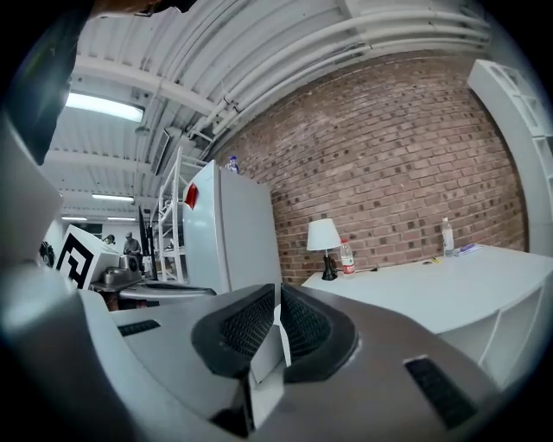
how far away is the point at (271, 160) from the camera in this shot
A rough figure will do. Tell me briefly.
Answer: Somewhere near 47 in.
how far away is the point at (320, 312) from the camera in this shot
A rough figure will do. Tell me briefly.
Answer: Somewhere near 2 in.
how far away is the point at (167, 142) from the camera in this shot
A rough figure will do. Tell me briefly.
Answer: Somewhere near 55 in.
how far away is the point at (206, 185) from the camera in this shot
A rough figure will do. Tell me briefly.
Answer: Somewhere near 27 in.
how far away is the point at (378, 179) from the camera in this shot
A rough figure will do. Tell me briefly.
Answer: Somewhere near 28 in.
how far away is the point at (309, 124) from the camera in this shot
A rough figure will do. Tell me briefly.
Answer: Somewhere near 39 in.
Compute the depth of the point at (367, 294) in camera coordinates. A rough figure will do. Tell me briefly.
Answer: I'd estimate 17 in.
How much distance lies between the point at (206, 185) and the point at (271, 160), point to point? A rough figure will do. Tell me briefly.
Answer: It comes to 29 in.
